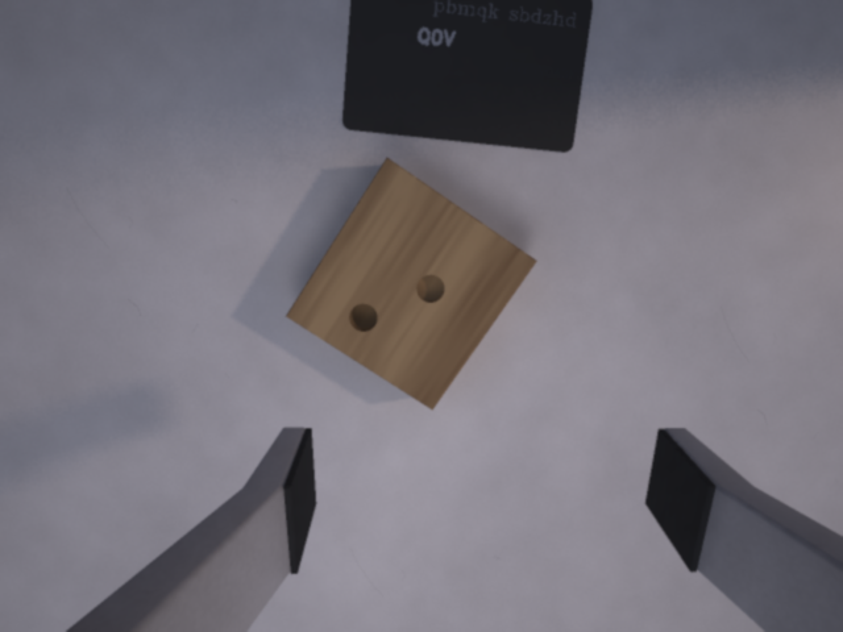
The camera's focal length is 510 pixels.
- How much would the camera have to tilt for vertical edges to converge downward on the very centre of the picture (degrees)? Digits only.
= 9
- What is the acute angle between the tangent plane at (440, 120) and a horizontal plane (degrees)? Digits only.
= 0
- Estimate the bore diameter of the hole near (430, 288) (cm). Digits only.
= 1
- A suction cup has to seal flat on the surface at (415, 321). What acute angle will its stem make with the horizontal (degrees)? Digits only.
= 90
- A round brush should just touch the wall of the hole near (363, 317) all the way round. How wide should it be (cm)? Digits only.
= 1
